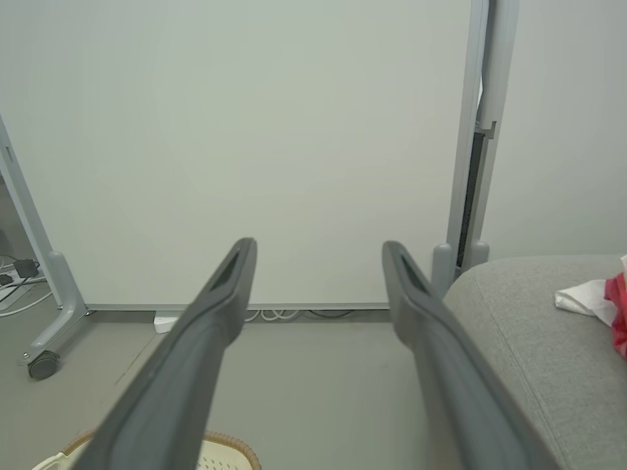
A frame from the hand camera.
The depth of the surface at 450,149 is 62.1 centimeters.
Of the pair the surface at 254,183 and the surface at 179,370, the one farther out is the surface at 254,183.
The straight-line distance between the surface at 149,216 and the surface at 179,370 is 75.9 centimeters.
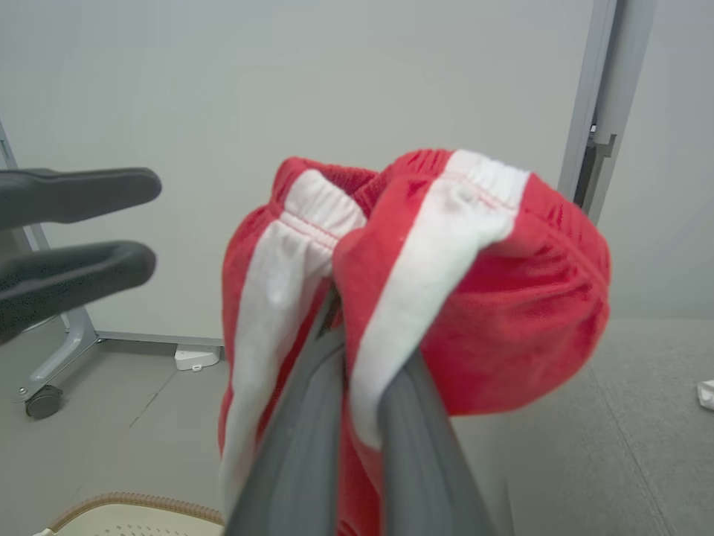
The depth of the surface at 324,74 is 52.5 centimeters.
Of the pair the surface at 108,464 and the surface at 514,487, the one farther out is the surface at 108,464.
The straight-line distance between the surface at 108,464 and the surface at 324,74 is 73.6 centimeters.
